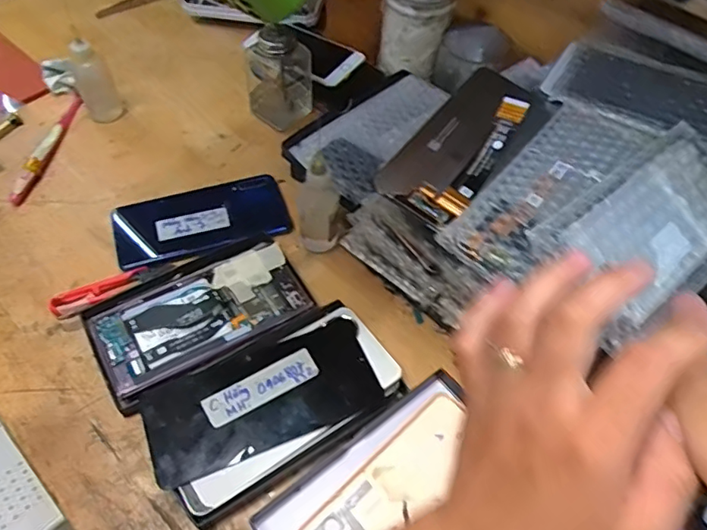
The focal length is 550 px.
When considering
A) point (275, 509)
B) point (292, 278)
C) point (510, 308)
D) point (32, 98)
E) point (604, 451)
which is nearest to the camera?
point (604, 451)

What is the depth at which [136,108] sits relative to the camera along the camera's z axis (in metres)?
0.587

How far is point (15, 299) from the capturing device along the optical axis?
0.438 m

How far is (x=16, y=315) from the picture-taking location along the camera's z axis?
0.430m

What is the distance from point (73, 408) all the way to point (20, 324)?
0.295ft

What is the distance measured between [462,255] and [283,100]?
0.325m

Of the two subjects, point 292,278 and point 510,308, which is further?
point 292,278

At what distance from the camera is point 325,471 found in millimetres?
379

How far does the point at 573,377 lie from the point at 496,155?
18.5 cm

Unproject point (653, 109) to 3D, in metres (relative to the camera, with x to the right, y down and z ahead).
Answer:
(0.218, -0.113, 0.407)

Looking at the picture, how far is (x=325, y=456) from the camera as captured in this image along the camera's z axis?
38.3cm

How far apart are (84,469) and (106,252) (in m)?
0.185

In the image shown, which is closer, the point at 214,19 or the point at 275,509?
the point at 275,509

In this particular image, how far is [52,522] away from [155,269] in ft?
1.119

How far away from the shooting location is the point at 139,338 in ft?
1.351

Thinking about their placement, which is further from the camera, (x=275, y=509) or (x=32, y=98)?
(x=32, y=98)

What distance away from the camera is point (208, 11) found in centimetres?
67.0

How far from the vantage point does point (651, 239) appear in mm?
342

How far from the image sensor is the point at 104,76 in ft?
1.824

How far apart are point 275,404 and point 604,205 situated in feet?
0.831

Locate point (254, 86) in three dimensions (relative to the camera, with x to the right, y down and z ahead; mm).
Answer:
(-107, -193, 583)

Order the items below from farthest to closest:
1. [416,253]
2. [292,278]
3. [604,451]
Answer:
[292,278] → [416,253] → [604,451]

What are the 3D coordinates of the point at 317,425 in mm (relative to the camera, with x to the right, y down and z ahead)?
(-26, 113, 388)
